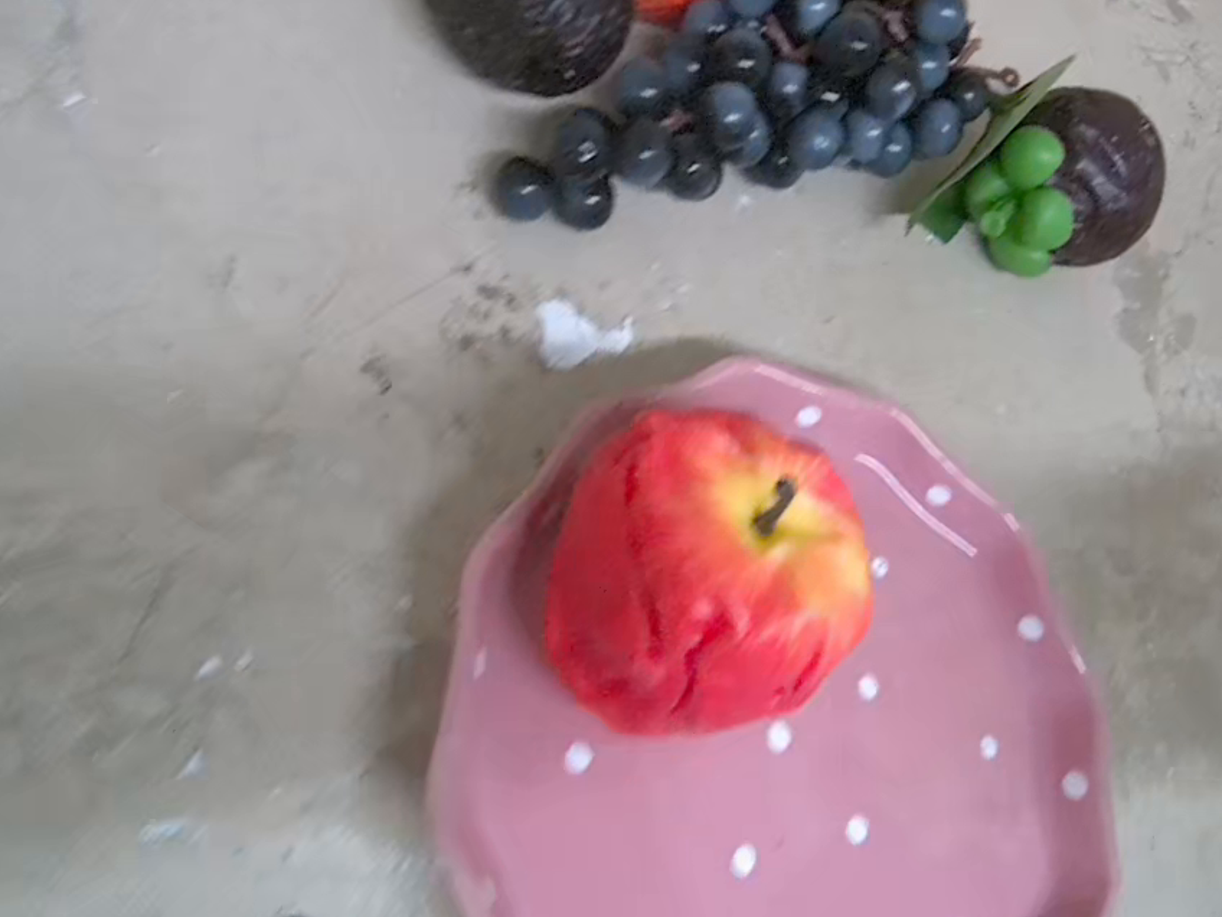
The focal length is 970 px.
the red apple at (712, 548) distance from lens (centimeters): 19.4
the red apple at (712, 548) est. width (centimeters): 6.9
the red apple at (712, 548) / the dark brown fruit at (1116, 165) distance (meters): 0.230
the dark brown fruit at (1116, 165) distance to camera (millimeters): 335
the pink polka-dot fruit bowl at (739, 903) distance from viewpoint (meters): 0.242
